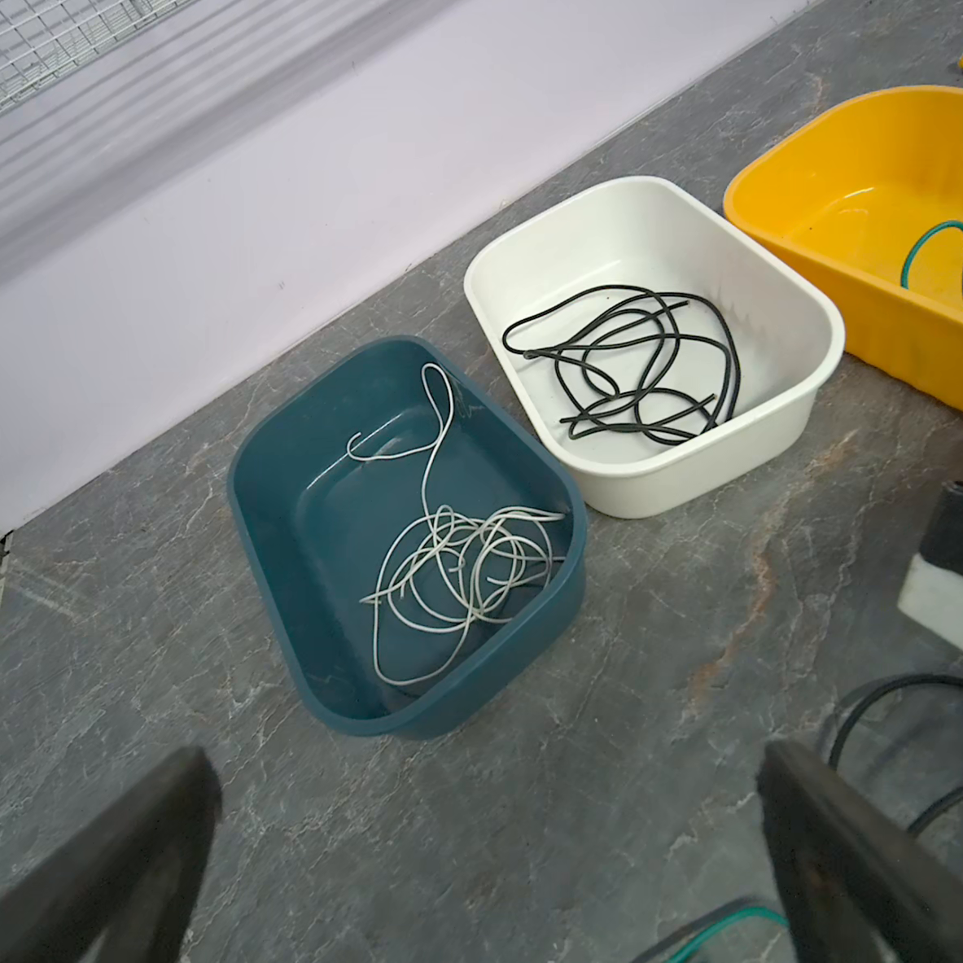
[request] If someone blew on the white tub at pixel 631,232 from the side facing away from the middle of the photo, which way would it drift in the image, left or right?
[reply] left
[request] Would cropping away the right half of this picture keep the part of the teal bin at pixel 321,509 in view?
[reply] yes
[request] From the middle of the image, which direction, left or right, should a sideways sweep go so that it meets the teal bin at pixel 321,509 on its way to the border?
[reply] left
